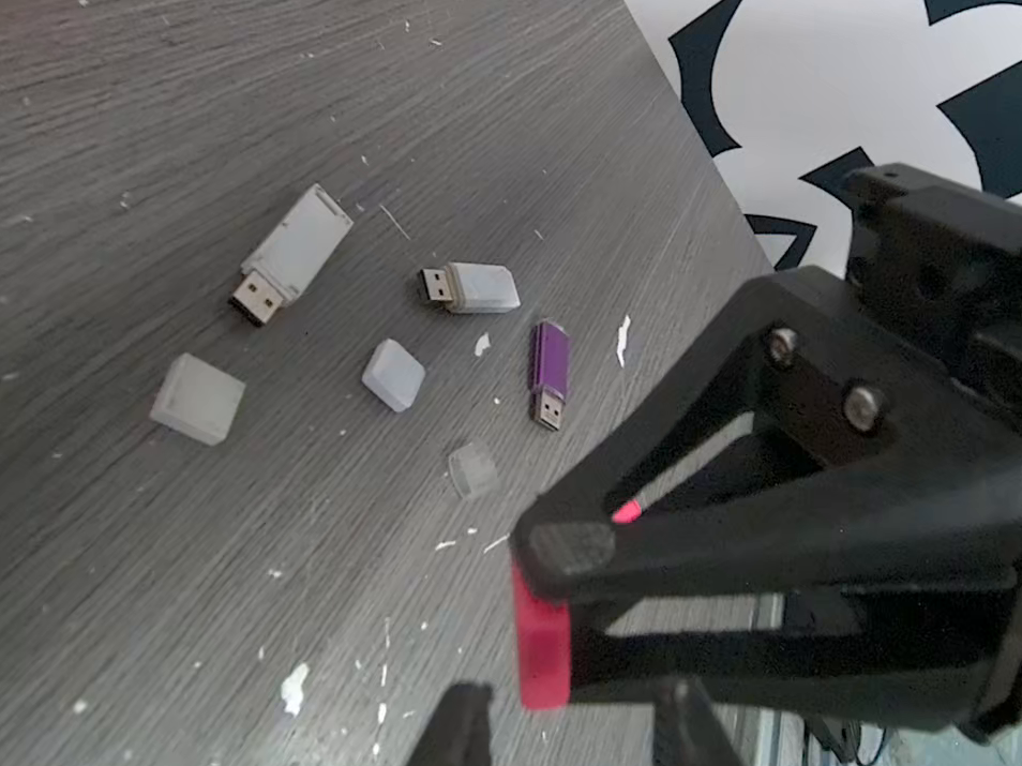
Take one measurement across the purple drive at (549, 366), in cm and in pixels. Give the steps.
Real size ≈ 4.7 cm
Endpoints: (547, 426), (551, 321)
Size in the image = sqrt((551 - 547)^2 + (426 - 321)^2) = 105 px
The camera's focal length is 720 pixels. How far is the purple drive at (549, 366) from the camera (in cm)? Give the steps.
Distance = focal length * real size / size in the image = 720 * 4.7 / 105 = 32.2 cm
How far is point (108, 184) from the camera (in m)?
0.195
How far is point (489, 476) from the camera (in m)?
0.269
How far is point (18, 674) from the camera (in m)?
0.144
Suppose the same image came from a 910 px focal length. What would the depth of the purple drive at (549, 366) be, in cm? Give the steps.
Distance = focal length * real size / size in the image = 910 * 4.7 / 105 = 40.7 cm
